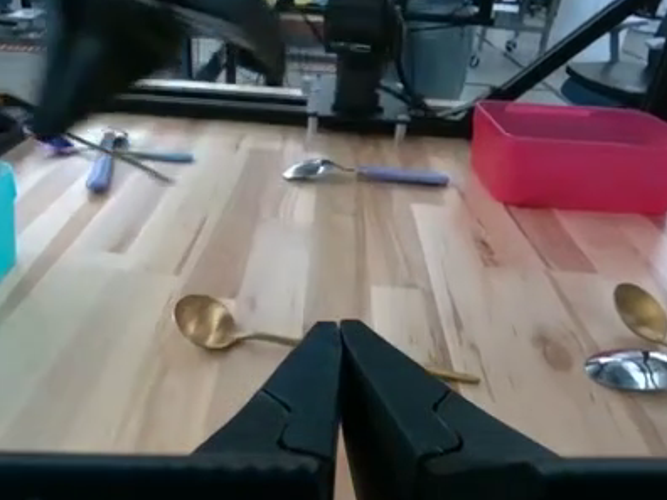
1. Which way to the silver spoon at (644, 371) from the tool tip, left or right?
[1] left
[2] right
2
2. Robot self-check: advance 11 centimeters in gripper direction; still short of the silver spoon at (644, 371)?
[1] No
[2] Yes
2
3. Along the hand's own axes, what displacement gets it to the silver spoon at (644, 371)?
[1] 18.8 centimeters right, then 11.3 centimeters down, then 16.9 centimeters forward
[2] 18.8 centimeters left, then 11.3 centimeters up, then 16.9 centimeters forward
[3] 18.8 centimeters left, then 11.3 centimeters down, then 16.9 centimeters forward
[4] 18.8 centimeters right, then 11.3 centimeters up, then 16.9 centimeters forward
1
